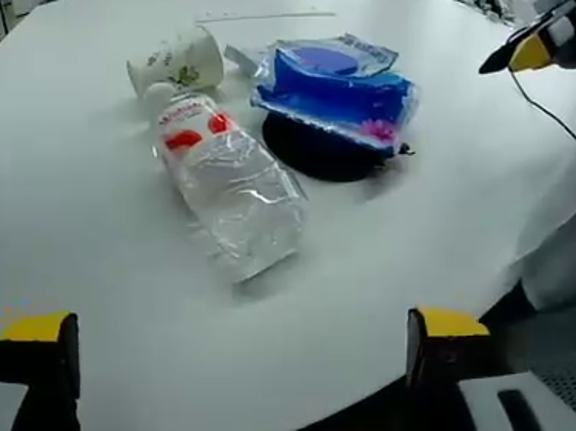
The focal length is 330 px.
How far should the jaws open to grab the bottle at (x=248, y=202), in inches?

Maybe 2.2in.

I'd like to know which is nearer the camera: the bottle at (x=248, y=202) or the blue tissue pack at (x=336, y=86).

The nearer one is the bottle.

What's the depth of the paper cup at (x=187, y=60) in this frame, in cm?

It's 28.9cm away.

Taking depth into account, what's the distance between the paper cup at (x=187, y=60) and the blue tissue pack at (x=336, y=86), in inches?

Best guess: 5.4in.

